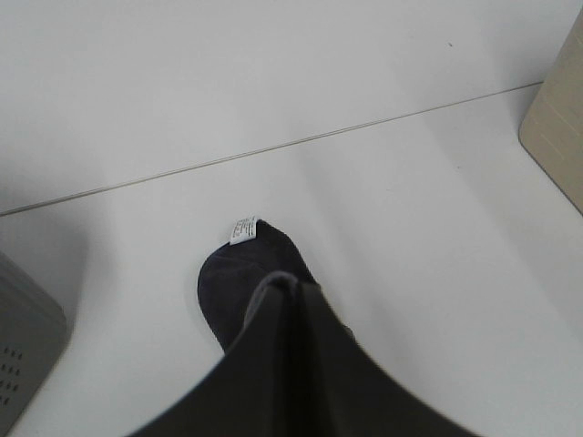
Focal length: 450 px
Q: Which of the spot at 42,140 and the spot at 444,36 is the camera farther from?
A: the spot at 444,36
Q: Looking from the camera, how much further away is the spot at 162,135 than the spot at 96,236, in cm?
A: It's 6.9 centimetres deeper.
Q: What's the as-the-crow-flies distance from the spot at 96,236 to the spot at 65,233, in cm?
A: Roughly 3.2 centimetres.
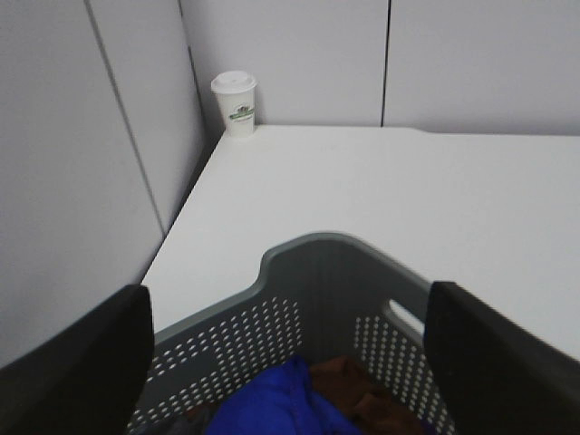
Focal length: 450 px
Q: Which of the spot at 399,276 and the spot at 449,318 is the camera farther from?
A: the spot at 399,276
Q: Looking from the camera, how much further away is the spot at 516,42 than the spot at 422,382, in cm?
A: It's 43.6 centimetres deeper.
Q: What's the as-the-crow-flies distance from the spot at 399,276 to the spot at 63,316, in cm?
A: Roughly 34.9 centimetres.
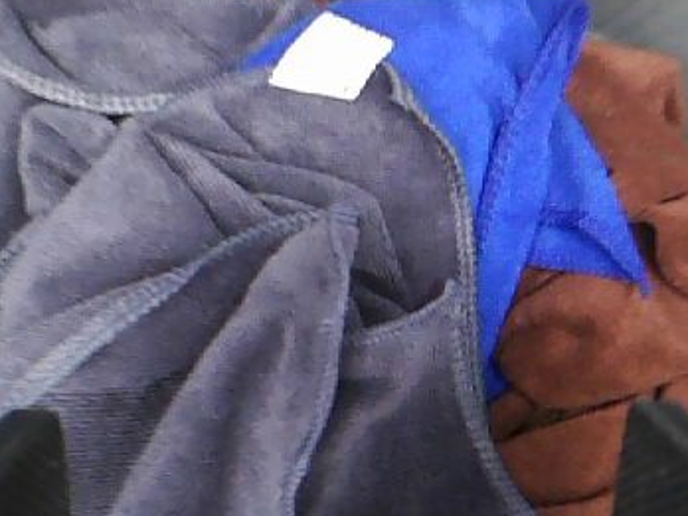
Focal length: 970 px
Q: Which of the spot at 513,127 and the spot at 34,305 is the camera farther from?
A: the spot at 513,127
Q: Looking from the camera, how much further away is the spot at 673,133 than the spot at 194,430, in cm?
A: It's 9.6 centimetres deeper.
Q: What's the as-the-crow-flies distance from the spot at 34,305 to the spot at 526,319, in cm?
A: Roughly 15.2 centimetres.
